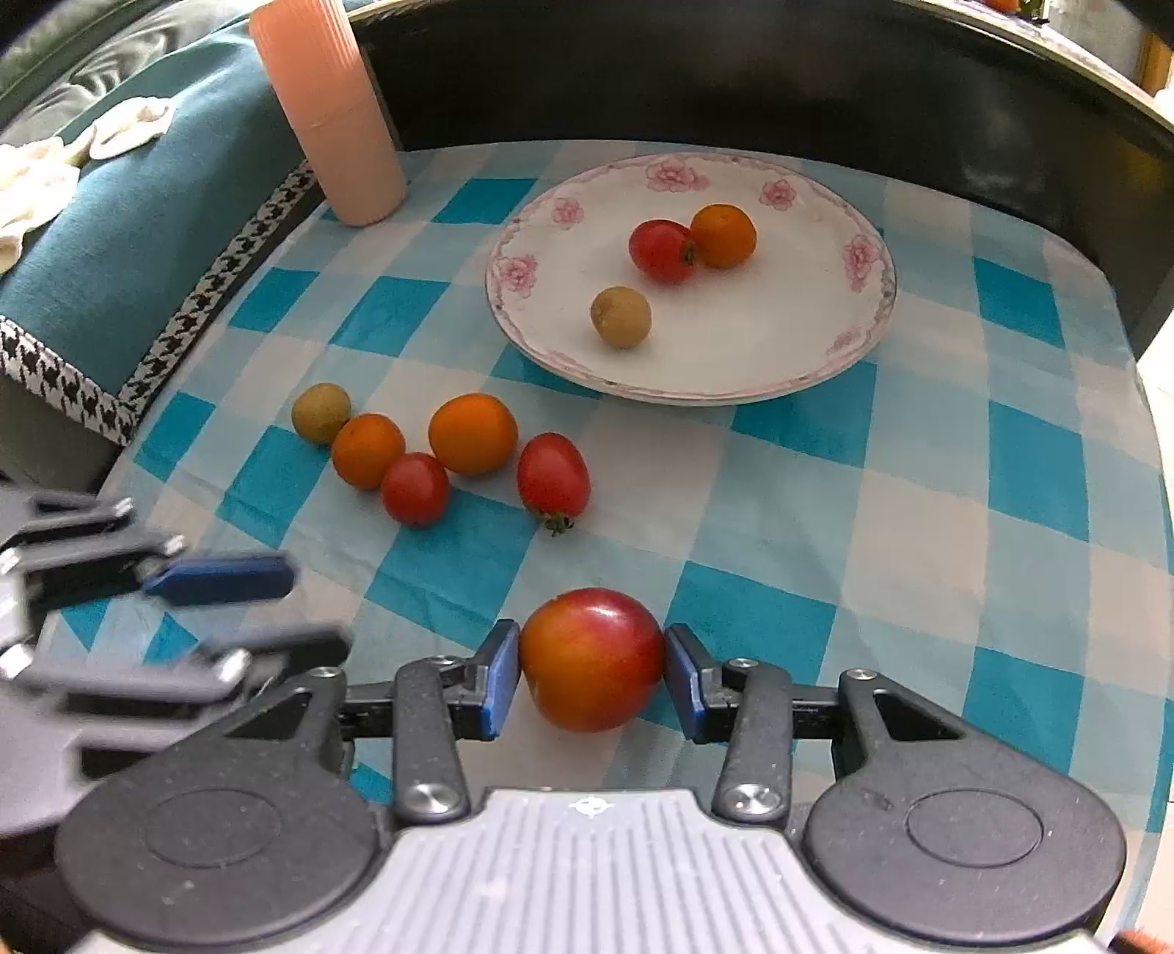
1. Rotate the picture 90 degrees anticlockwise: which edge, top or bottom, is the tall pink cup now closer to?
bottom
2. Going by the picture, should the flowered white plate at x=771, y=338 be shifted right or left to make it more off-centre?
right
3. For an observer way out past the red-orange round fruit at x=591, y=661 and the tall pink cup, facing the camera, which would be the background object, the tall pink cup or the red-orange round fruit at x=591, y=661?
the red-orange round fruit
4. If a fog effect that thickens with distance were added to this image, which of the orange fruit at x=723, y=235 or the red-orange round fruit at x=591, y=661 would stay more clearly visible?
the red-orange round fruit
5. If this photo were turned upside down, would the orange fruit at x=723, y=235 show up to the left or right of the tall pink cup?
left
